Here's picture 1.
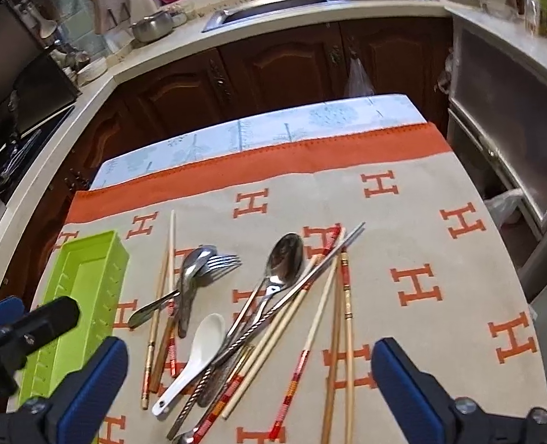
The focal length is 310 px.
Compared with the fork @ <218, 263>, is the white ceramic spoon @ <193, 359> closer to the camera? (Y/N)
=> Y
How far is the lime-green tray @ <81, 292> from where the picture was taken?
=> Roughly 0.381 m
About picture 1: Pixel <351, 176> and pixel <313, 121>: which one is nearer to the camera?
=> Pixel <351, 176>
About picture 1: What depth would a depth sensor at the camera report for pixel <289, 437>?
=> Roughly 0.223 m
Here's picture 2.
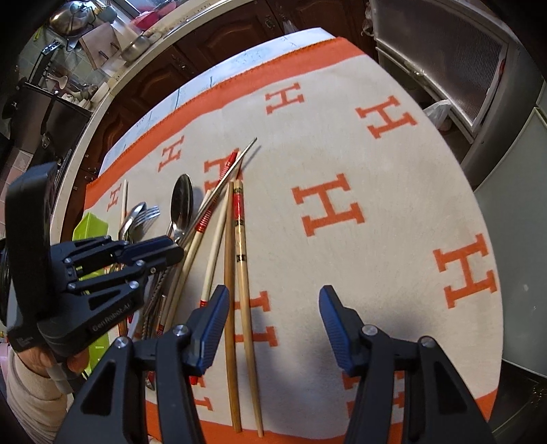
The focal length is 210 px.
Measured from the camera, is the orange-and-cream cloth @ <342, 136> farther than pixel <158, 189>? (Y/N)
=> N
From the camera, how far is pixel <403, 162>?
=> Roughly 0.139 m
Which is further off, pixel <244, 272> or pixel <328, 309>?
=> Pixel <244, 272>
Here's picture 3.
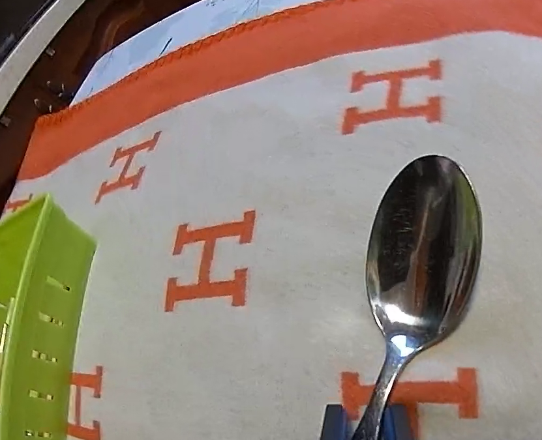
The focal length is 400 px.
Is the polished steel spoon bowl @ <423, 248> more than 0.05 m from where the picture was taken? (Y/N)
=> Y
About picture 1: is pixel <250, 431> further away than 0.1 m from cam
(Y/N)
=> Y
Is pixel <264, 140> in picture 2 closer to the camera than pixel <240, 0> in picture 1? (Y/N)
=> Y
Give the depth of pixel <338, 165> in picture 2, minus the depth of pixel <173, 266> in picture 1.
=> -0.211 m
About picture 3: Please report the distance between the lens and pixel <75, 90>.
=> Roughly 0.535 m
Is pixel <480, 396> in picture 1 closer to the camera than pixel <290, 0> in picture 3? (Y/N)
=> Y
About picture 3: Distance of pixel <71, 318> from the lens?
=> Roughly 0.208 m
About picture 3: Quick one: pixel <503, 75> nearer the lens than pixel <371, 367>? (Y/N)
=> N
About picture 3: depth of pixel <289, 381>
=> Roughly 0.134 m
